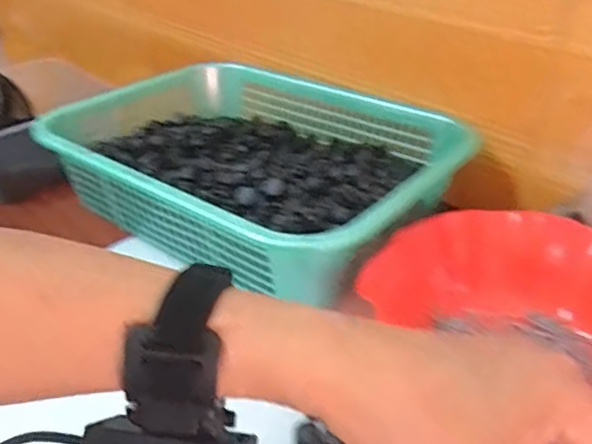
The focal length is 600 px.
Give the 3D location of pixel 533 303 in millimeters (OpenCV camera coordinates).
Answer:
(192, 66, 497)

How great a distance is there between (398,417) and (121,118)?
58.9 cm

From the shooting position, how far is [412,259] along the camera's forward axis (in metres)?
0.496

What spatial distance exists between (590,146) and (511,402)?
343 millimetres

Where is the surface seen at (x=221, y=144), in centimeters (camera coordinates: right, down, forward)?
(-8.0, -8.3, 64.1)

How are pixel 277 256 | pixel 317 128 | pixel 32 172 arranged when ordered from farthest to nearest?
pixel 32 172, pixel 317 128, pixel 277 256

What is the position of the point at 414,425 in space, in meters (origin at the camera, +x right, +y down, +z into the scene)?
(0.042, 0.072, 0.214)

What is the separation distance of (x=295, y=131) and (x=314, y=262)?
12.43 inches

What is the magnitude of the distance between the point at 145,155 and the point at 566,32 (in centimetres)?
40.1

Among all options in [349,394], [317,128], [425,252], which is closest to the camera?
[349,394]

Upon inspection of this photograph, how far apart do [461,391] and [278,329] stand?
6.9 centimetres

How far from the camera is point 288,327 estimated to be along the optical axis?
22.8 cm

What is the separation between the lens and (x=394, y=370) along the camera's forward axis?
0.219 metres

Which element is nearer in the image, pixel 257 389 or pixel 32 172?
pixel 257 389

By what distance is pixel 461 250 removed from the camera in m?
0.516

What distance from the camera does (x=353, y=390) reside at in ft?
0.719

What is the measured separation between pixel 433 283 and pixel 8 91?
0.872 metres

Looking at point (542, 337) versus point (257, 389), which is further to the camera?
point (542, 337)

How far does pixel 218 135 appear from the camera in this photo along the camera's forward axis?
25.80 inches

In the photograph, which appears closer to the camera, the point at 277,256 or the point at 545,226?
the point at 277,256

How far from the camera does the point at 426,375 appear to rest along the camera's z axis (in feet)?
0.715

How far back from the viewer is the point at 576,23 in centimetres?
51.5

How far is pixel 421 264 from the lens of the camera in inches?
19.62
